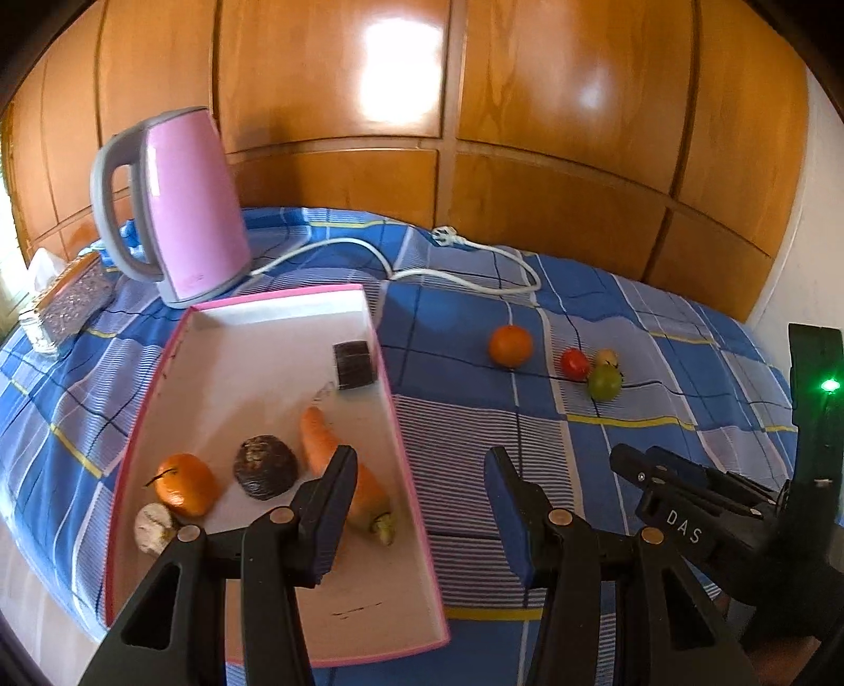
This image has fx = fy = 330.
Q: With respect to the tangerine, is the orange located at (510,345) on the right or the left as seen in the photo?
A: right
Q: would the tangerine travel farther from the camera or closer to it on its way to the small pale yellowish fruit located at (607,358)?
A: farther
Q: Toward which side of the frame must the orange located at (510,345) be moved to get to the dark brown round fruit located at (264,465)? Say left or right.
A: left
Q: Which horizontal direction in the frame leads the carrot to the red tomato located at (575,364)?
A: right
Q: The pink kettle located at (181,211) needs to end up where the dark brown round fruit located at (264,465) is; how far left/right, up/down and forward/back should it go by the camera's axes?
A: right: 16.7 centimetres / down: 22.3 centimetres / back: 8.5 centimetres
